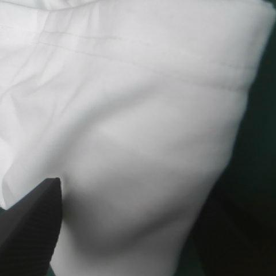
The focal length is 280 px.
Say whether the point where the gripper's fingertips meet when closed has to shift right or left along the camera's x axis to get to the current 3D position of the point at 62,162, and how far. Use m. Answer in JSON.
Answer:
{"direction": "left", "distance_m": 0.029}

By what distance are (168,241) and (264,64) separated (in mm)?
71

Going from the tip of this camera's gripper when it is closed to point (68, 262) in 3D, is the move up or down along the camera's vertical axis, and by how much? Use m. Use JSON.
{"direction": "down", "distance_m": 0.028}

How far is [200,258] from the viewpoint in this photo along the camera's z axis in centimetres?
11.3

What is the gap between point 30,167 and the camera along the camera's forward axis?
142 mm

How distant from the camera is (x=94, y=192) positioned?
111mm

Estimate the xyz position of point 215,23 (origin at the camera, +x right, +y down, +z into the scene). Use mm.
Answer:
(22, -33, 83)

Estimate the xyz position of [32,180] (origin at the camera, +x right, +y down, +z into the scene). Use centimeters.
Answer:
(-5.3, 2.1, 14.2)

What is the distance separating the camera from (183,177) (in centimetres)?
9.4

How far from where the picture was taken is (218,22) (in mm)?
82

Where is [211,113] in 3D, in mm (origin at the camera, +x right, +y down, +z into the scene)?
(22, -8, 89)

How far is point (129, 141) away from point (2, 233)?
0.048m

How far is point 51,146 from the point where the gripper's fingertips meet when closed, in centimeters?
4.2

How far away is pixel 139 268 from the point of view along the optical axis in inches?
4.50

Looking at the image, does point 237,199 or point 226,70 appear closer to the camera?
point 226,70

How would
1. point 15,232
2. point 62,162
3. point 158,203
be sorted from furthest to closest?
point 62,162, point 158,203, point 15,232

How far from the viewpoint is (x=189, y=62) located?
3.45 inches

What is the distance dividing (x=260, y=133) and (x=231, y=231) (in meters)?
0.035

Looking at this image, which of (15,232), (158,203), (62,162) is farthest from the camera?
(62,162)

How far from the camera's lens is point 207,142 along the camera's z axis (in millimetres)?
91

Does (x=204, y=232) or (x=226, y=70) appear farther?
(x=204, y=232)

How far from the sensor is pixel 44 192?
3.99 inches

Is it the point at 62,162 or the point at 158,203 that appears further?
the point at 62,162

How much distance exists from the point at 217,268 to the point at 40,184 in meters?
0.069

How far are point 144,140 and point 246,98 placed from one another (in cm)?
3.5

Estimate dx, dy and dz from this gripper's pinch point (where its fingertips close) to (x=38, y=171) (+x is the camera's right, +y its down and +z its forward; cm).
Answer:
(-4.4, -1.0, 1.4)
